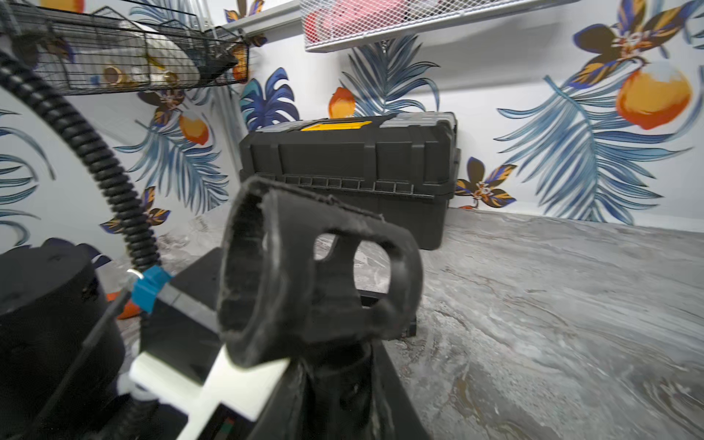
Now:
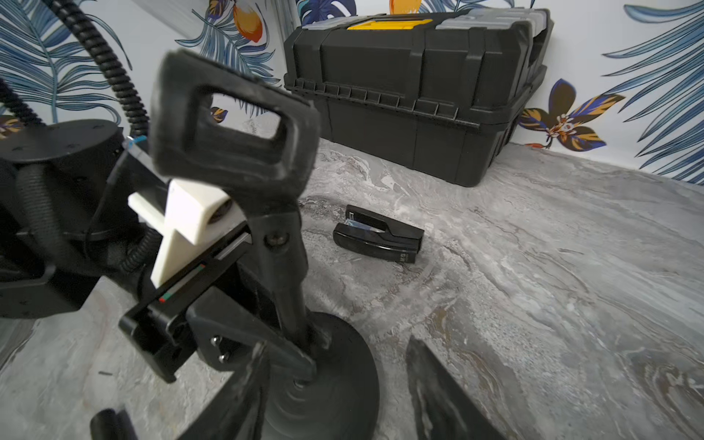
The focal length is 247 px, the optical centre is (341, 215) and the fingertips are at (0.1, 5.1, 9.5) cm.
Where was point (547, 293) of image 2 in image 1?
[539, 335]
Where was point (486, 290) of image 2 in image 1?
[490, 347]
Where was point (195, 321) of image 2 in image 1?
out of view
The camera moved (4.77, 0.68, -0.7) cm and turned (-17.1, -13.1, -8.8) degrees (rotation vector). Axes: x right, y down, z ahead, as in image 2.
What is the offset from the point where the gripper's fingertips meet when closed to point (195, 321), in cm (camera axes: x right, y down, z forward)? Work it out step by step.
Same point in image 1: out of view, so can't triangulate
Depth ≈ 13.9 cm
Right of the camera ≈ -8.2 cm
Down from the camera ≈ 5.6 cm
Offset = (right, down, depth) - fingertips = (-8.2, 5.6, 13.9) - (0.1, 5.1, 9.5) = (-8.3, 0.5, 4.4) cm
Between the fingers? no
